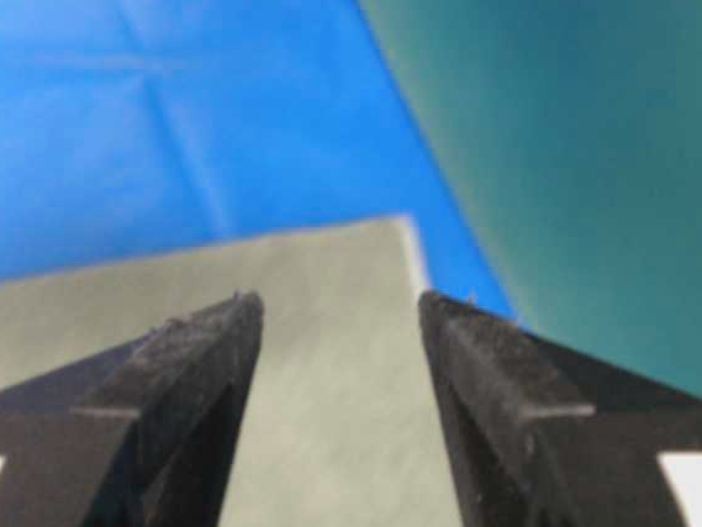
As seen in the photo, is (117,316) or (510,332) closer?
(510,332)

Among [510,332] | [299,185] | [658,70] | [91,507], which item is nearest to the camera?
[91,507]

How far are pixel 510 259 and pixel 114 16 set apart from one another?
0.27m

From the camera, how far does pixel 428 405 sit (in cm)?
39.4

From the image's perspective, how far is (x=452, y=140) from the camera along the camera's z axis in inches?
18.05

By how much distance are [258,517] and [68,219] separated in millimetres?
175

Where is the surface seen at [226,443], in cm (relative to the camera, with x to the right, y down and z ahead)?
(-2.0, 2.9, 12.8)

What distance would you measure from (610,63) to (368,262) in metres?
0.16

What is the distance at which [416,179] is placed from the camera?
1.499ft

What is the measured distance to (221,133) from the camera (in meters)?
0.44

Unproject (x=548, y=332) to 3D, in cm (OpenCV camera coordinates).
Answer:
(11.0, 3.9, 44.7)

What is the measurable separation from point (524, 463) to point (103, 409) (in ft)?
0.17

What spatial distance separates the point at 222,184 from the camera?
1.409ft

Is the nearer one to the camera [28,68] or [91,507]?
[91,507]

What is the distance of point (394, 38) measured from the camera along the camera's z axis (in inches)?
19.01

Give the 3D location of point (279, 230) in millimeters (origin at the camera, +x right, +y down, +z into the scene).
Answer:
(-38, -18, 424)

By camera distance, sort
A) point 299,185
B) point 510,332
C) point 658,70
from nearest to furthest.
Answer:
1. point 510,332
2. point 658,70
3. point 299,185

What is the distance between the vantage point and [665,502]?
0.250 feet

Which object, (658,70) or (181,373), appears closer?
(181,373)

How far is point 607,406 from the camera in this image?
0.296 ft

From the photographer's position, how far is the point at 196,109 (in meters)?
0.45

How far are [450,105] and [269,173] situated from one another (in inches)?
4.32

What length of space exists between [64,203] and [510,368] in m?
0.35
